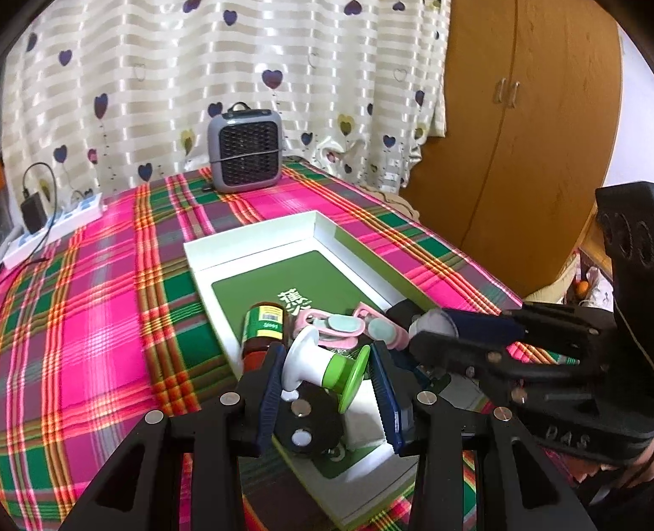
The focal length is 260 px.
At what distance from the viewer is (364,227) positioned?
0.336 m

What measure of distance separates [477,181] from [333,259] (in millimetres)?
817

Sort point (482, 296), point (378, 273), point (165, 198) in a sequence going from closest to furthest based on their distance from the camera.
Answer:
1. point (378, 273)
2. point (482, 296)
3. point (165, 198)

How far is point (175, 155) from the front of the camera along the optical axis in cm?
55.7

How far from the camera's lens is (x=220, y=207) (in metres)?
0.347

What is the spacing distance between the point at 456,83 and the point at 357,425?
3.500 ft

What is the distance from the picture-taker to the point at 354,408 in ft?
0.432

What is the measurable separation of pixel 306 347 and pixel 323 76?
2.662ft

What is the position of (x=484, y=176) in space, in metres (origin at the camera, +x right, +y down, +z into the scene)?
(0.560, -0.328, 0.772)

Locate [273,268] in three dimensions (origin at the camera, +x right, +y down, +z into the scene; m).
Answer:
(-0.052, 0.003, 0.249)

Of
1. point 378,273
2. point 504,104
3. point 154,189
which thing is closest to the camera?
point 378,273

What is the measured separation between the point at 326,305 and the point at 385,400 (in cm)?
14.1

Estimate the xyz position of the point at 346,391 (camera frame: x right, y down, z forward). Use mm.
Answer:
(8, 48, 91)

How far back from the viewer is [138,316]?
0.605 feet

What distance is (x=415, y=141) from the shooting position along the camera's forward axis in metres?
0.882

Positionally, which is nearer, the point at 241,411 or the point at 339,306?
the point at 241,411

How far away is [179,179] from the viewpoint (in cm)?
44.3

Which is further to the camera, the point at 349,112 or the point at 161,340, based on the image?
the point at 349,112

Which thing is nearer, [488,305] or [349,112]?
[488,305]

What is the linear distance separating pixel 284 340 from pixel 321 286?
0.089 meters

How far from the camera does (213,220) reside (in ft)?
1.053

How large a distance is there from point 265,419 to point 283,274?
17.8 centimetres

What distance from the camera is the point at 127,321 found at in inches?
7.00
